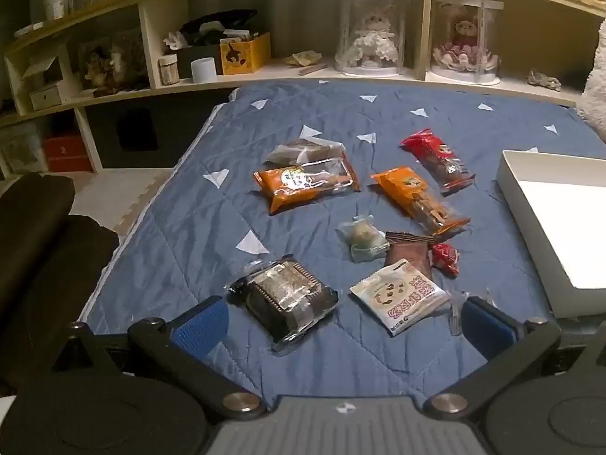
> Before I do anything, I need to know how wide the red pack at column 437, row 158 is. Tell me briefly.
Just about 51 mm.
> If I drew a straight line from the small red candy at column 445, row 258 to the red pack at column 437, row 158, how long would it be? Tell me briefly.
Approximately 195 mm.
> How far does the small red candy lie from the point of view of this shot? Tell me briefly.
Estimated at 371 mm.
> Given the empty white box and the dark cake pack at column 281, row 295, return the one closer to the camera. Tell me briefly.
The dark cake pack, by the look of it.
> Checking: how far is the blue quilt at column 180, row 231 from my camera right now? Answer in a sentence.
It's roughly 390 mm from the lens.
